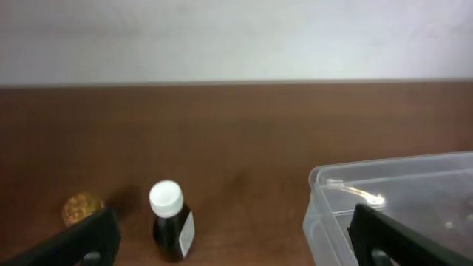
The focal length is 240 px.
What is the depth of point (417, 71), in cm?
63.1
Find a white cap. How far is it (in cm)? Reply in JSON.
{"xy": [166, 199], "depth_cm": 22.0}
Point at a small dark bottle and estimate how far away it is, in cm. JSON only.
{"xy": [173, 224], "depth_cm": 23.4}
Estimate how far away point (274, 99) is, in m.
0.552
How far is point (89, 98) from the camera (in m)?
0.531
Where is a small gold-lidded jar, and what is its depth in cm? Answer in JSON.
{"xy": [84, 203], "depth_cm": 27.7}
